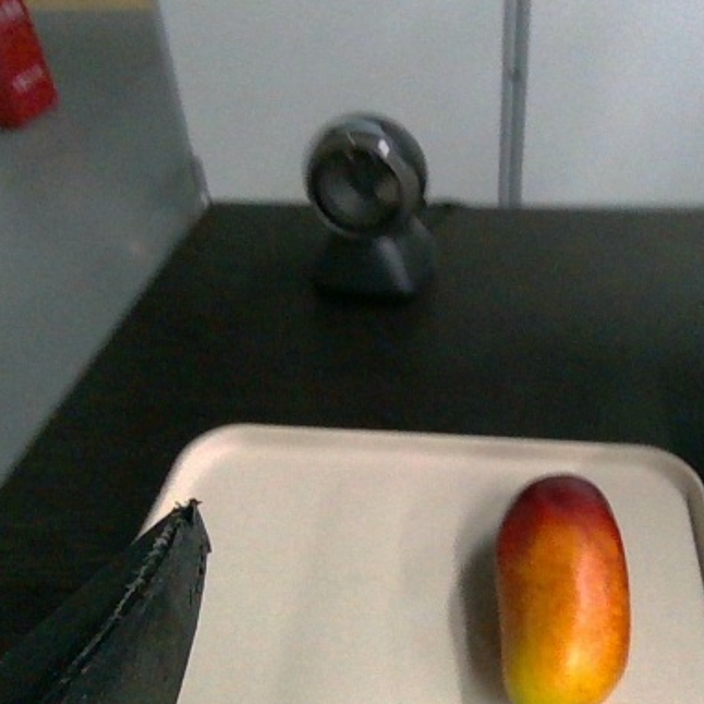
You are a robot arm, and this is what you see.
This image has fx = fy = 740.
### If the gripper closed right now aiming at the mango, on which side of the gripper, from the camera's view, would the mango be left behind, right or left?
right

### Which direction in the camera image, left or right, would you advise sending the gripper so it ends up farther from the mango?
left

